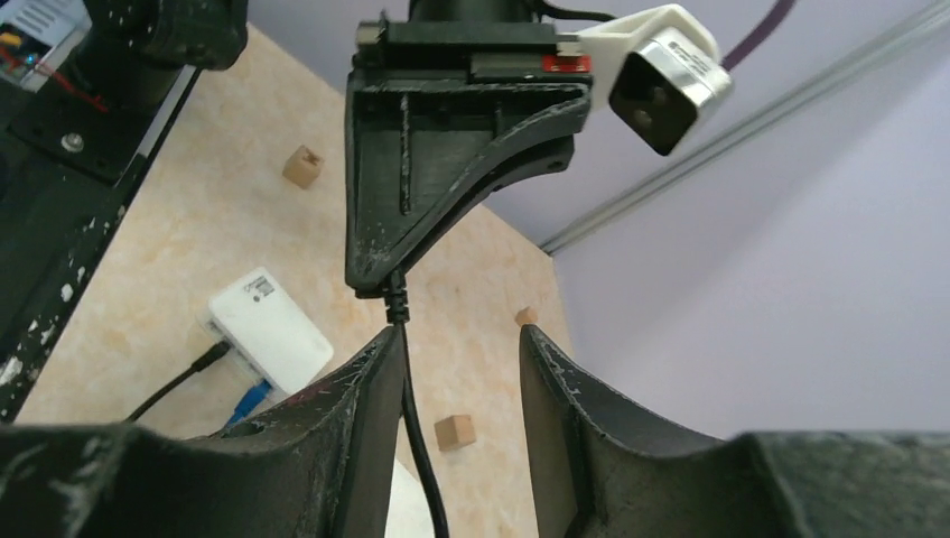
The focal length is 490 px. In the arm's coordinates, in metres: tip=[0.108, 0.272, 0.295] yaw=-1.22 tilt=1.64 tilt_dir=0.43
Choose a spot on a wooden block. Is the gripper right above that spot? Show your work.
Wooden block: pixel (453, 428)
Spot straight below the gripper: below the image
Gap right in the image ≈ 0.256 m
Gap up in the image ≈ 0.162 m
Image right, in the arm's axes = (cos(yaw), sin(yaw)) = (cos(-1.22), sin(-1.22)) = (0.344, -0.939)
Image up, in the arm's axes = (-sin(yaw), cos(yaw)) = (0.939, 0.344)
Move = gap right × image right + gap up × image up = 0.256 × (0.344, -0.939) + 0.162 × (0.939, 0.344) = (0.240, -0.185) m
New position = tip + move = (0.108, 0.272) + (0.240, -0.185) = (0.348, 0.087) m
Length of the move = √(0.240² + (-0.185)²) = 0.303 m
Lined up (within 0.02 m)? 0.303 ≥ 0.02, so no
